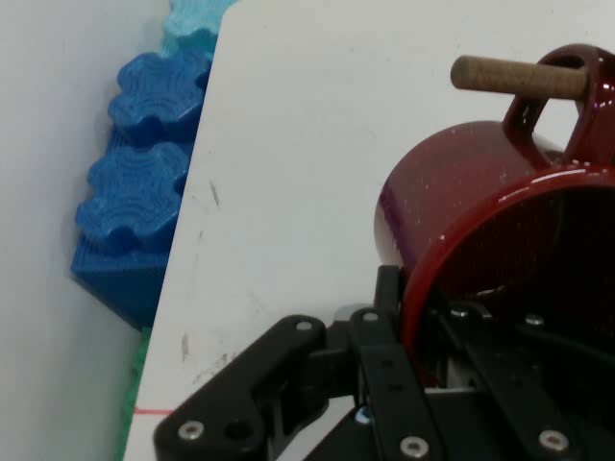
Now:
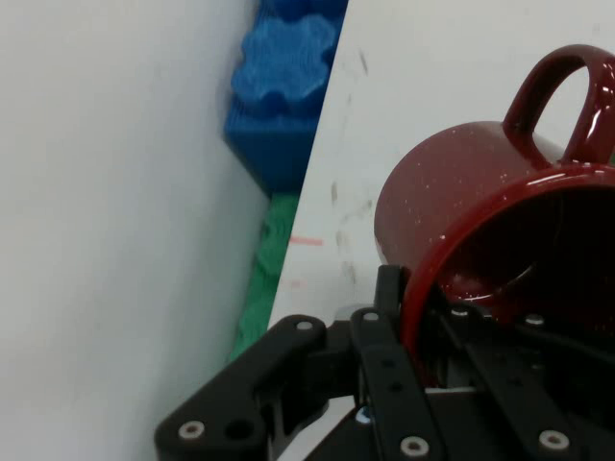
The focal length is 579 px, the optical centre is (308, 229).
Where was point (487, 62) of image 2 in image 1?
[339, 190]
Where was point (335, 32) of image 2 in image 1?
[187, 160]
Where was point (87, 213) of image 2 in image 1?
out of view
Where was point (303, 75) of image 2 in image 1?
[154, 207]
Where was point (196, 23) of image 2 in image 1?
[29, 160]
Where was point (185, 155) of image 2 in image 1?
[20, 307]
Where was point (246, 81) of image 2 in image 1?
[92, 216]
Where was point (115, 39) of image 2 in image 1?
out of view
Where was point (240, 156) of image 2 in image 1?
[97, 292]
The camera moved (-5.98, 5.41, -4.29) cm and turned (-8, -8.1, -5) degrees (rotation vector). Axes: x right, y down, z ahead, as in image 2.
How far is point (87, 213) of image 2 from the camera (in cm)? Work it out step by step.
In image 1: out of view, so can't triangulate
Estimated depth ≈ 49.3 cm
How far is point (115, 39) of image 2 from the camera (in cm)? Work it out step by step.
In image 1: out of view, so can't triangulate
Estimated depth ≈ 51.7 cm
